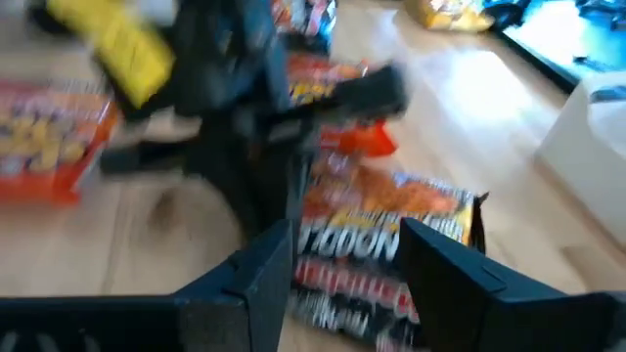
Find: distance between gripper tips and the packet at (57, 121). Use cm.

That's about 24.0 centimeters.

